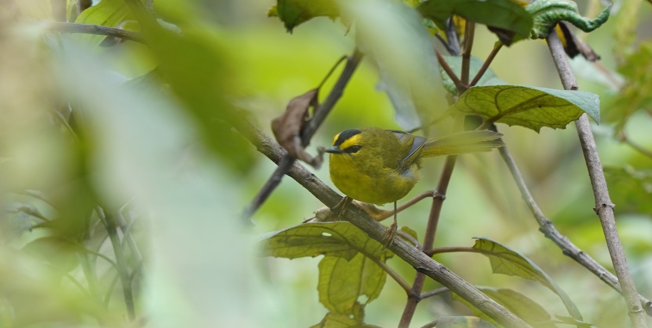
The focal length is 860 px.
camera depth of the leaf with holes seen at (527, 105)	55.2 cm
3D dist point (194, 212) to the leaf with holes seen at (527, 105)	34.3 cm
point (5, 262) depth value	31.7 cm
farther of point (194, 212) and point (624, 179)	point (624, 179)
